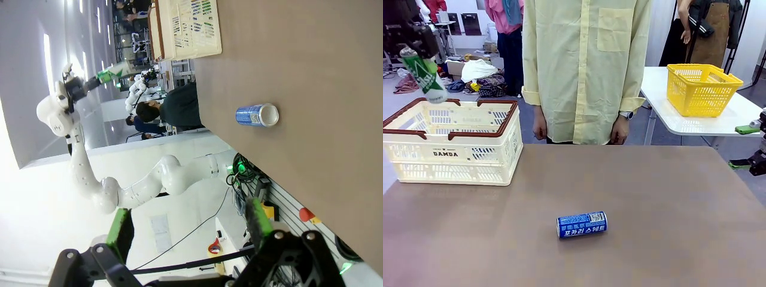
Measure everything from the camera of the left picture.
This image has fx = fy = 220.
- Estimate the distance from the camera to pixel x=26, y=65. Measure in meters. Digits only.
= 1.93
- Depth to the blue can at pixel x=257, y=115, please. Measure in meters. Digits only.
= 0.45
- Which object, pixel x=47, y=84 or pixel x=250, y=18, has more distance to the camera?
= pixel x=47, y=84
- need distance pixel x=41, y=244 to the blue can at pixel x=257, y=115
Measure in meters. Digits only.
= 2.75
